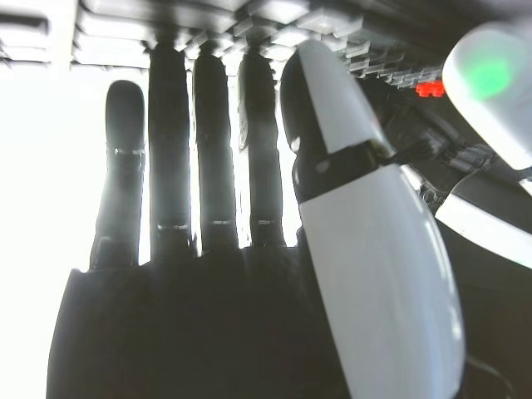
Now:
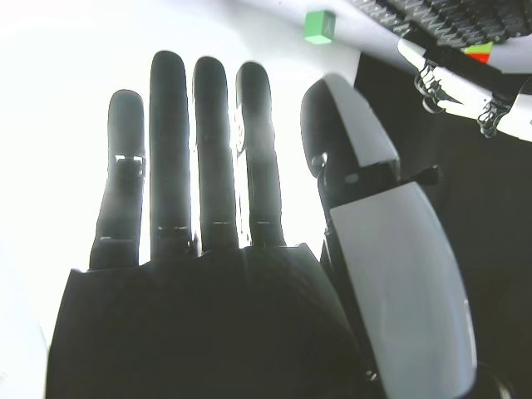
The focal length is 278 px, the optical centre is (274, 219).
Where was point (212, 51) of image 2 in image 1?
hidden
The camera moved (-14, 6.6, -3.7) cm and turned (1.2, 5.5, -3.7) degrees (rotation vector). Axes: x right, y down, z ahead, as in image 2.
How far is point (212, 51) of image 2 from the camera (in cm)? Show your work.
Match in image 1: hidden, so can't triangulate
Depth by eye ≈ 40.1 cm
